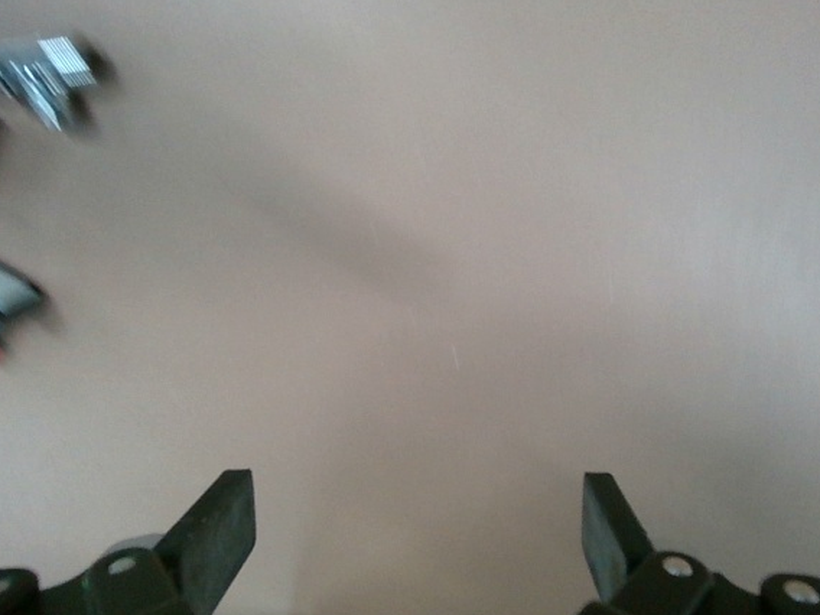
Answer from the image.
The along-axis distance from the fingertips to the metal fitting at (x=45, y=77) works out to 13.3 centimeters.
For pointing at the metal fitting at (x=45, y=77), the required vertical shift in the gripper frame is up.
